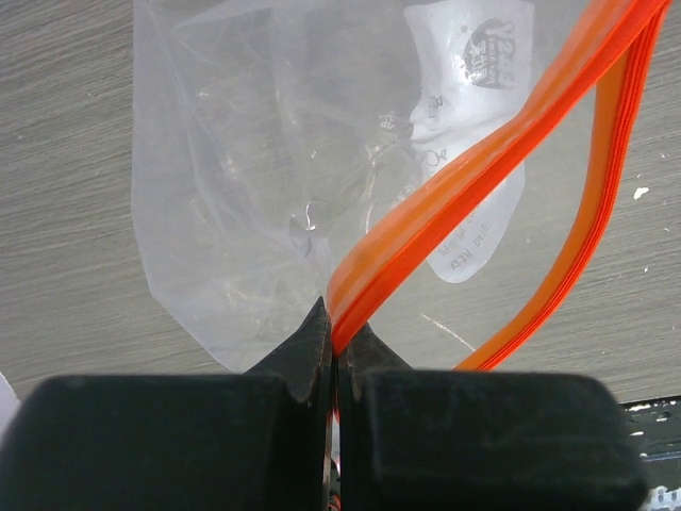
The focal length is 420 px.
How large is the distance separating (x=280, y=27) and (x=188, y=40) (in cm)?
6.5

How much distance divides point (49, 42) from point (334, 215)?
238 mm

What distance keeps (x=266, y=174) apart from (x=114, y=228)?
0.142 metres

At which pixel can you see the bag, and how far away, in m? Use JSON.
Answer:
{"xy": [255, 181], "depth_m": 0.315}

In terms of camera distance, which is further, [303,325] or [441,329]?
[441,329]

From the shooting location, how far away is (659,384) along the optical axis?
35.8 centimetres

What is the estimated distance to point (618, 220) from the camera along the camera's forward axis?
1.015ft

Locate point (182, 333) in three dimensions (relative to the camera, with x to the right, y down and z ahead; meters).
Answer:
(-0.143, 0.069, 0.378)

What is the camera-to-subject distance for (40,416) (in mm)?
33

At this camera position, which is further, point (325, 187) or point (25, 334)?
point (25, 334)

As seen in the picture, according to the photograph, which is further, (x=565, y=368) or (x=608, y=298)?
(x=565, y=368)

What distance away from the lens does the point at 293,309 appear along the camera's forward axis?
1.166 ft

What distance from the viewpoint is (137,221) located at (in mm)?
340

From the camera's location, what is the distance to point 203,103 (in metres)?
0.299

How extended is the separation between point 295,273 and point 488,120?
18.5 centimetres

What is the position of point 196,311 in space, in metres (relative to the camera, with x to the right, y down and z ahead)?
(-0.126, 0.047, 0.365)

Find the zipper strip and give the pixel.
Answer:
(447, 202)

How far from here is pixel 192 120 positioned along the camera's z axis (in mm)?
304

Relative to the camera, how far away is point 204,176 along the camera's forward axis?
318 mm
